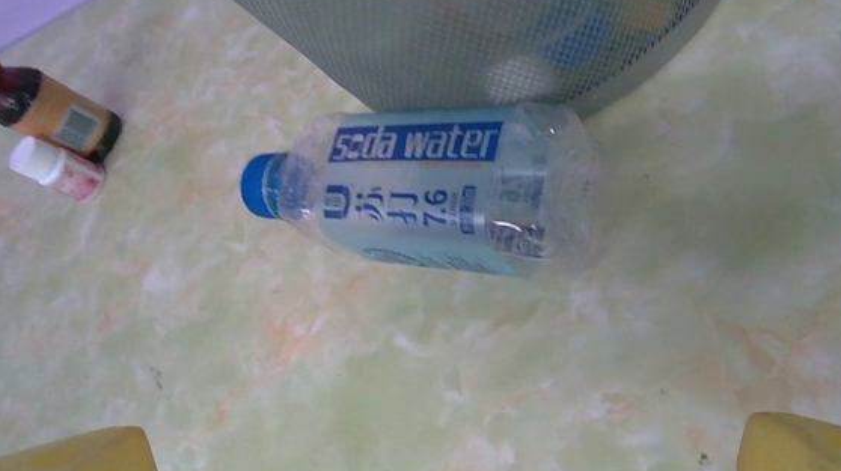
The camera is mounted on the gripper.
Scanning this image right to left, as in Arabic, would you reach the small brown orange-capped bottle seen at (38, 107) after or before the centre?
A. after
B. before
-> A. after
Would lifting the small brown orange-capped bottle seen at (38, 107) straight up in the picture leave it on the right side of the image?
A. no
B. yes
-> A. no
